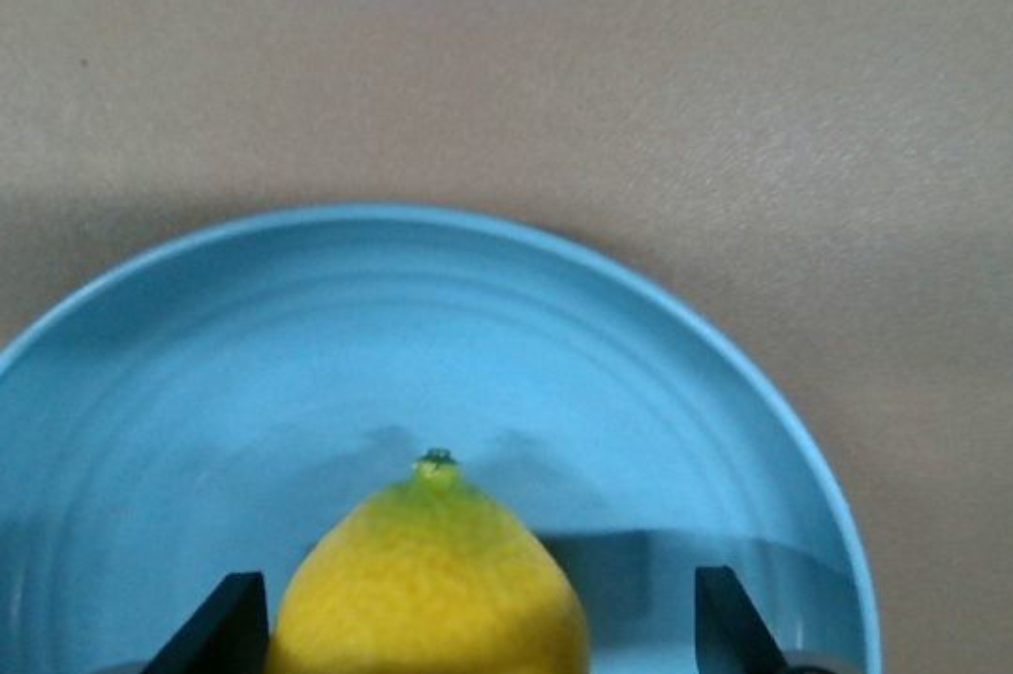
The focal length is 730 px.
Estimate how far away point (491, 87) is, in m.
0.15
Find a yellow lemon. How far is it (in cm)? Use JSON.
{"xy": [421, 629], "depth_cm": 10.9}
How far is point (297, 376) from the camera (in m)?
0.15
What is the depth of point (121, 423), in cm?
14.4
